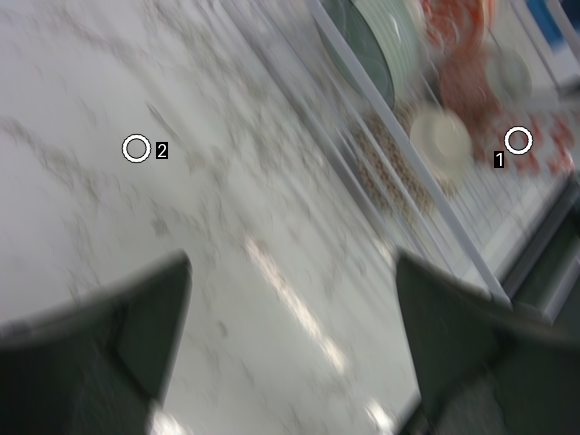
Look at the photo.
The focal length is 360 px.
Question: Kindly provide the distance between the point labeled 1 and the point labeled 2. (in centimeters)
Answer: About 32.5 centimetres.

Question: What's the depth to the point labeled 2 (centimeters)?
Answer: About 27.8 centimetres.

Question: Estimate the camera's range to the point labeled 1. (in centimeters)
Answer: About 31.1 centimetres.

